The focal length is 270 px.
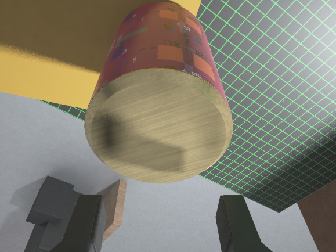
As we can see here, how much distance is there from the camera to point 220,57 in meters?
0.223

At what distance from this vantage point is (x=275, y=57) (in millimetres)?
224

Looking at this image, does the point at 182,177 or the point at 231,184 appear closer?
the point at 182,177

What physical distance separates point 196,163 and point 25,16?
17.0 centimetres

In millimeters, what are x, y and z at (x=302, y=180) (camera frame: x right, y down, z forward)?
(160, 65, 325)

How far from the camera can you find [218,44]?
0.216m

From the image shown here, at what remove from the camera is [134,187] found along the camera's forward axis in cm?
171.8

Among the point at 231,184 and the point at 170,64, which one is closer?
the point at 170,64

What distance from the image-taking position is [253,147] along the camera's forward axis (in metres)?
0.289

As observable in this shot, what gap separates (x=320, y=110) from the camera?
25.9cm

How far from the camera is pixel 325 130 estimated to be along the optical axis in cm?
27.5

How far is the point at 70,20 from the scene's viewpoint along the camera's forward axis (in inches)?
7.91

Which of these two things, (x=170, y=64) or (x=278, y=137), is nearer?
(x=170, y=64)

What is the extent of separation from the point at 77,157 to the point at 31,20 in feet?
4.679

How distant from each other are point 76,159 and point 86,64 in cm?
143.0

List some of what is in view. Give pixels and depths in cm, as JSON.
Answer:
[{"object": "can", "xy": [159, 98], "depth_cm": 11.6}]

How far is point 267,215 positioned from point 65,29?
2.024 meters

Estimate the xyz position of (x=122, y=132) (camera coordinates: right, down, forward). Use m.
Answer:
(-0.022, 0.003, 0.128)
